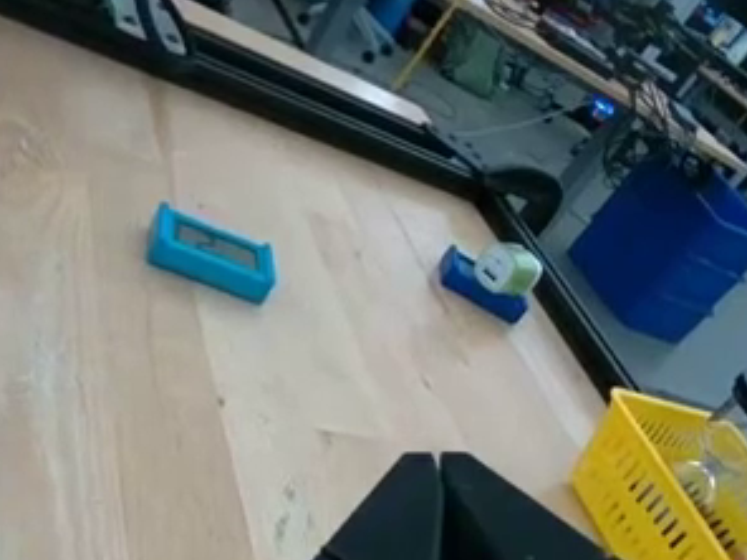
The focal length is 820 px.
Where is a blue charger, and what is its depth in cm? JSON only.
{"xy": [195, 250], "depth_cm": 39.2}
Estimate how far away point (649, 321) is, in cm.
310.5
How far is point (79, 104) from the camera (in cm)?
46.8
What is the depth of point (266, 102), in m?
0.59
